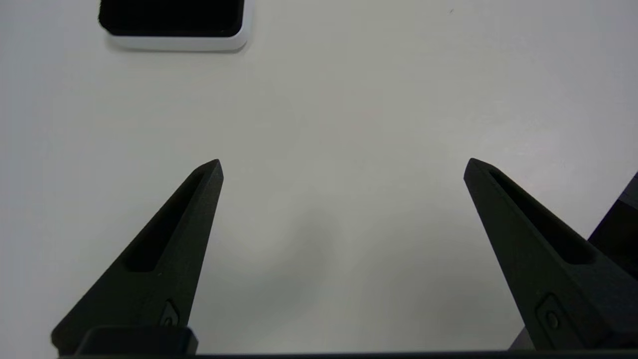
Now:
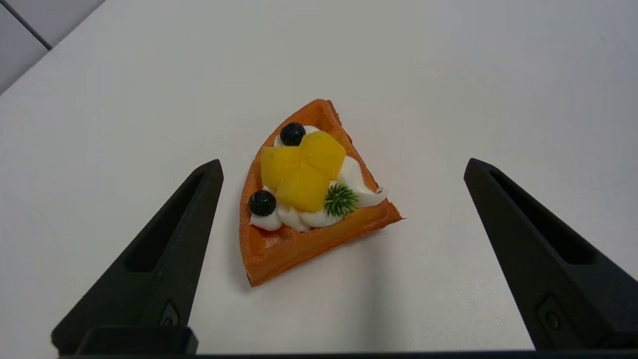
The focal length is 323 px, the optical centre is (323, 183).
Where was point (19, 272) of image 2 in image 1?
out of view
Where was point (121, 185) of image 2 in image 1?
out of view
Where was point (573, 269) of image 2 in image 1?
on the gripper
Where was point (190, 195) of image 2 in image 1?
on the gripper
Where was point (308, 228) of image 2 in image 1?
out of view
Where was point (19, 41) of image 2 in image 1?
out of view
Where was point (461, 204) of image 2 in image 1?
out of view
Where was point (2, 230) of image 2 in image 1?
out of view
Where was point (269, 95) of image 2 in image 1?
out of view
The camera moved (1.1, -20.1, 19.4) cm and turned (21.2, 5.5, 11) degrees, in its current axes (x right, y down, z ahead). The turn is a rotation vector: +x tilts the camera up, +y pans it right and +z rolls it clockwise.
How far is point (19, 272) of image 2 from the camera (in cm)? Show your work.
In image 1: out of view, so can't triangulate
Depth by eye ≈ 19.0 cm
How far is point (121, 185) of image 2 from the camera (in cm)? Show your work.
In image 1: out of view, so can't triangulate
Depth by eye ≈ 21.2 cm
